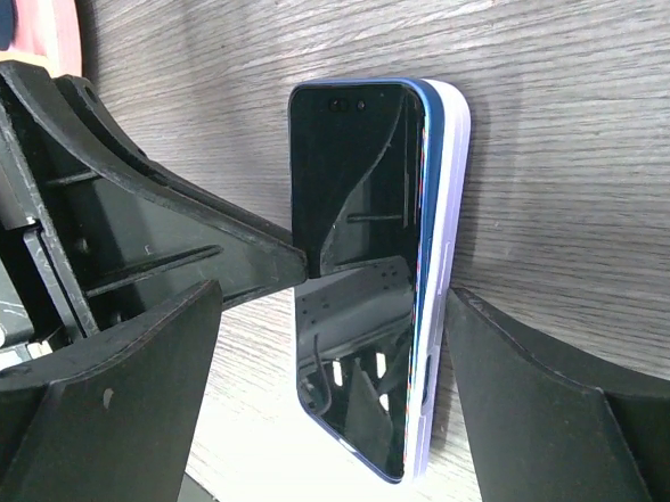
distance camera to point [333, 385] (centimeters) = 18.5
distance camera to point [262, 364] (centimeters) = 24.6
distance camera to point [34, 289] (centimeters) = 15.0
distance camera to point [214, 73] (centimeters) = 22.8
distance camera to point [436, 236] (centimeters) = 13.8
